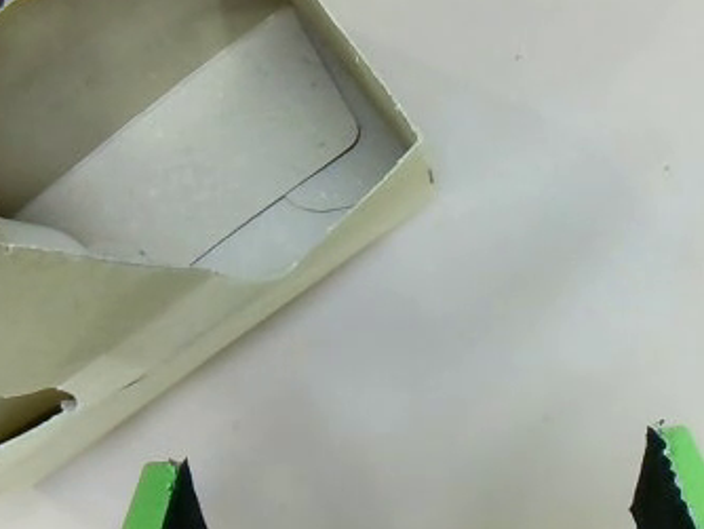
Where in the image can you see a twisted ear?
not visible
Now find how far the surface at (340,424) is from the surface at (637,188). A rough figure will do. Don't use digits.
twelve centimetres
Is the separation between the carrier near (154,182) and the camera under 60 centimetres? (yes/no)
yes
